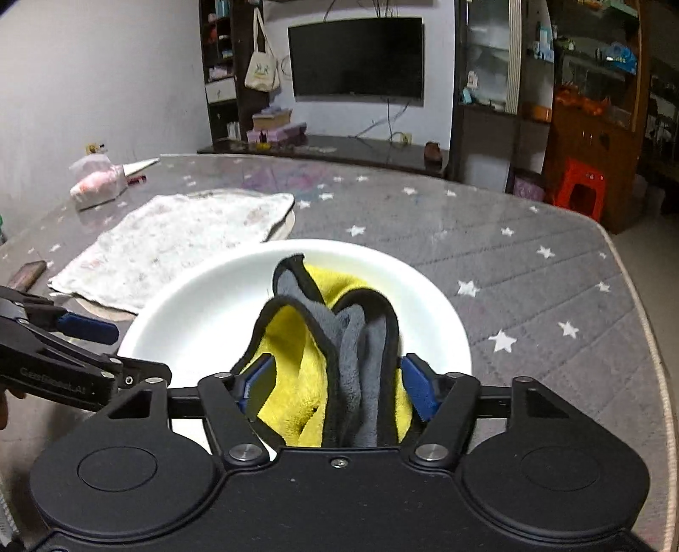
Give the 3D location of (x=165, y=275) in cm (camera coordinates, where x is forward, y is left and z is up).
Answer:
(31.7, 19.4, 0.6)

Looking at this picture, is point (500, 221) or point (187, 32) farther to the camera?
point (187, 32)

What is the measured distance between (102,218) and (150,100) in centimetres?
202.9

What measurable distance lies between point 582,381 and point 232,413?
25.2 cm

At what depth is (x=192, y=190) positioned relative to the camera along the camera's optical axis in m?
0.53

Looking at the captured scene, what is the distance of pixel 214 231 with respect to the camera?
39.4cm

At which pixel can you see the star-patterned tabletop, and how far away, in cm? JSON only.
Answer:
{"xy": [531, 272], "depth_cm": 29.9}

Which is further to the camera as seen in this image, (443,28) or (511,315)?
(443,28)

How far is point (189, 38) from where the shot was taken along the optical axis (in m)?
1.81

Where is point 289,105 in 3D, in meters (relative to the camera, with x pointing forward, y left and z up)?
(2.379, 0.421, 1.498)

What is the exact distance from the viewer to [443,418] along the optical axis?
0.226ft

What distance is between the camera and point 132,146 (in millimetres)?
1787

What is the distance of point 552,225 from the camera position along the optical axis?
388 mm

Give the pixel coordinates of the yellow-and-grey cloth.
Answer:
(340, 353)

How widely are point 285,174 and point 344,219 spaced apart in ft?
0.71

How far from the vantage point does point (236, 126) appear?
7.858ft

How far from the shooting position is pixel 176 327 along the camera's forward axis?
217 mm

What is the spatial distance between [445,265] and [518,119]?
1722mm
